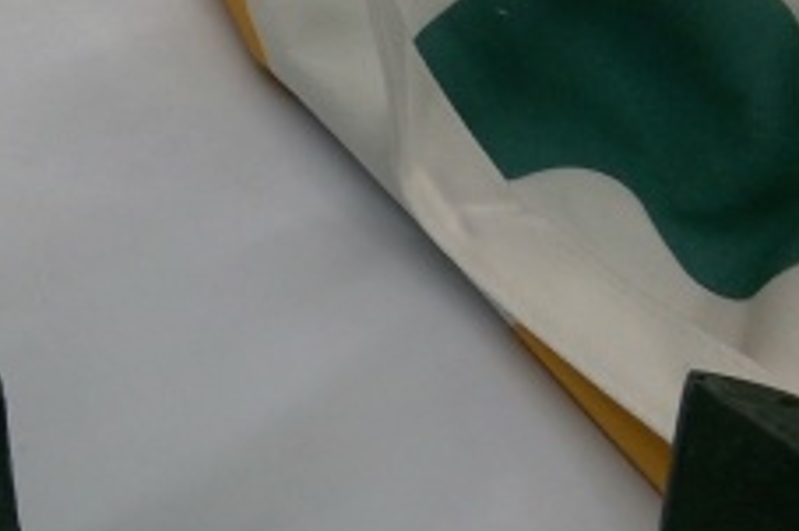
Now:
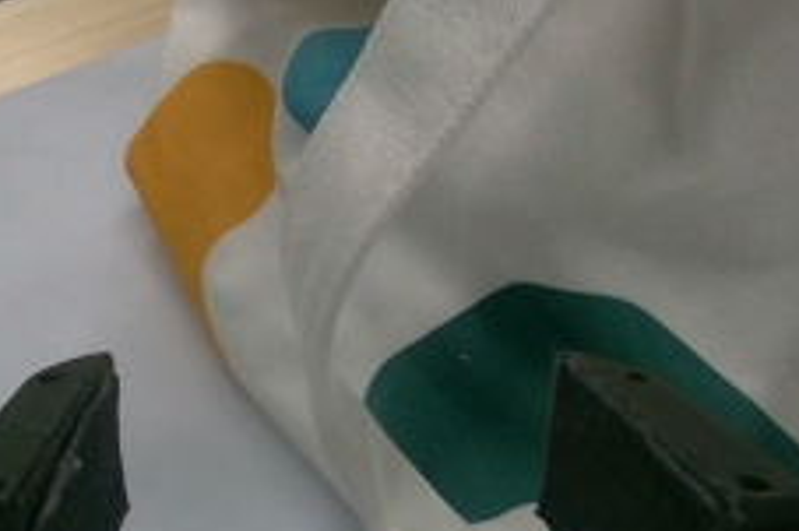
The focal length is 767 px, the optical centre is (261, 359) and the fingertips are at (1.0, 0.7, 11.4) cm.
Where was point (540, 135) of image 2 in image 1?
out of view
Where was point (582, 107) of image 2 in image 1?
out of view
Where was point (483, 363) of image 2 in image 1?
[526, 18]
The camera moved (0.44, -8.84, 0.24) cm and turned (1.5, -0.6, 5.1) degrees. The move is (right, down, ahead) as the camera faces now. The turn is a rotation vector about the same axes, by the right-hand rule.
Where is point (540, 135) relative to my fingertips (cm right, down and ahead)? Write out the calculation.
Same point in image 1: out of view, so can't triangulate
Depth ≈ 15.4 cm
Right of the camera = (x - centre x) × depth / focal length = (540 - 261) × 15.4 / 767 = 5.6 cm
Down from the camera = (y - centre y) × depth / focal length = (135 - 359) × 15.4 / 767 = -4.5 cm
From the fingertips = (right, down, depth) - fingertips = (5.6, -4.5, 15.4) - (1.0, 0.7, 11.4) = (4.6, -5.2, 4.0) cm
Would closing now pinch that exact spot? no
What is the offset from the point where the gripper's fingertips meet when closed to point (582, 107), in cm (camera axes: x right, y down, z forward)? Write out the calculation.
Same point in image 1: out of view, so can't triangulate
Depth ≈ 14.8 cm
Right of the camera = (x - centre x) × depth / focal length = (582 - 261) × 14.8 / 767 = 6.2 cm
Down from the camera = (y - centre y) × depth / focal length = (107 - 359) × 14.8 / 767 = -4.9 cm
From the fingertips = (right, down, depth) - fingertips = (6.2, -4.9, 14.8) - (1.0, 0.7, 11.4) = (5.2, -5.6, 3.4) cm
Would closing now pinch that exact spot? no
